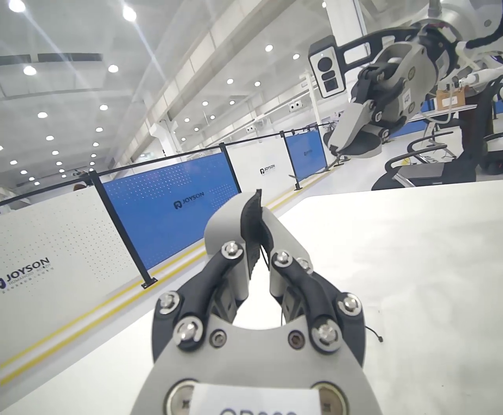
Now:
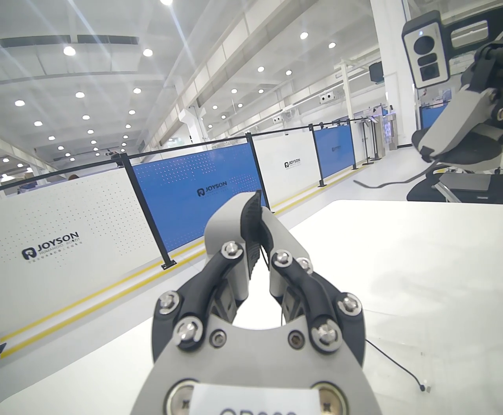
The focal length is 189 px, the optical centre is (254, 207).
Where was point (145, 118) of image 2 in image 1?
[114, 135]
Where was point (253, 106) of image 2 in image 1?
[225, 117]
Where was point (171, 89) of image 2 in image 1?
[140, 104]
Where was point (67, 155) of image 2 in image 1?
[31, 180]
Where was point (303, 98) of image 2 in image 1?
[274, 107]
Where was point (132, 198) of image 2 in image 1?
[105, 216]
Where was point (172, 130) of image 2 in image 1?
[144, 145]
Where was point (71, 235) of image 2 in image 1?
[41, 261]
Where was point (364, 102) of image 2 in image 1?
[330, 108]
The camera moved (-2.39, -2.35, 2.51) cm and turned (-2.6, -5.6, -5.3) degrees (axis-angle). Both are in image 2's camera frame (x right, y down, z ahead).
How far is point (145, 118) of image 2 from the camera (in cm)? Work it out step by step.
Same point in image 1: (114, 135)
Lens distortion: too large to triangulate
Depth ≈ 573.0 cm
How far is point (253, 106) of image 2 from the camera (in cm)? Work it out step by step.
Same point in image 1: (225, 117)
Lens distortion: small
With the camera's turn undone = (225, 117) rotated by (2.6, 5.6, 5.3) degrees = (252, 106)
Parallax in x = 252 - 253 = -1 px, too small to triangulate
Depth ≈ 569.5 cm
